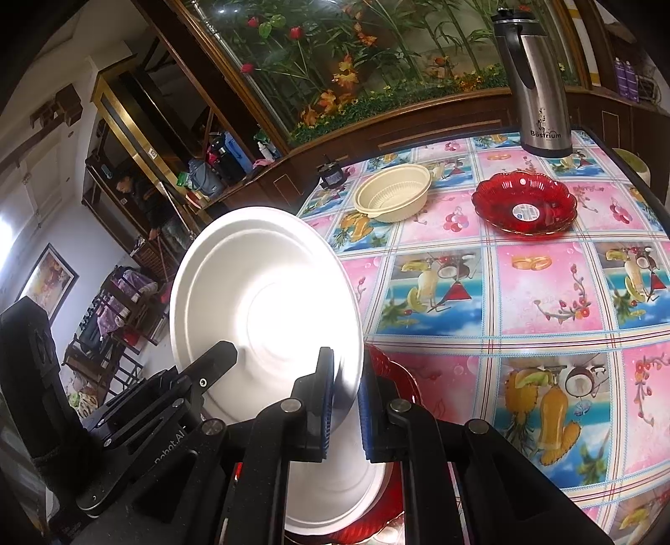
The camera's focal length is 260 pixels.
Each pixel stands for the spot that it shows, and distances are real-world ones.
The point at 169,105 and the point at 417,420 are two thousand six hundred eighty-three millimetres apart.
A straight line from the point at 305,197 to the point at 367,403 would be six hundred ninety-six millimetres long.
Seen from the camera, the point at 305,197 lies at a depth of seven hundred one millimetres.
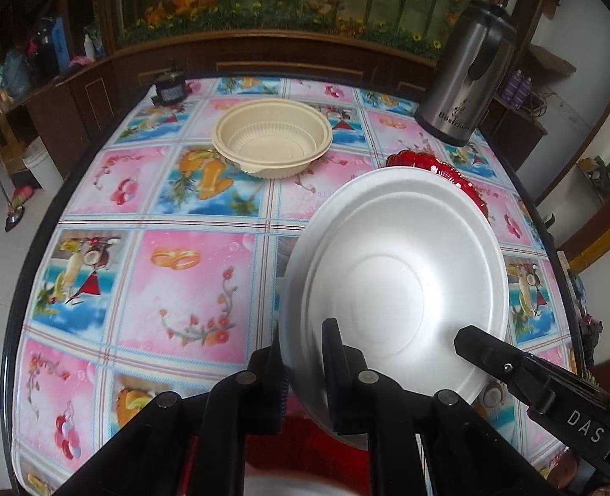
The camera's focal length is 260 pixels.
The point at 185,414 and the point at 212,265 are one hundred eighty-seven millimetres apart.
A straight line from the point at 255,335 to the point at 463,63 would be four hundred ninety-nine millimetres long.
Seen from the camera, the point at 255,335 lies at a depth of two hundred nine millimetres.
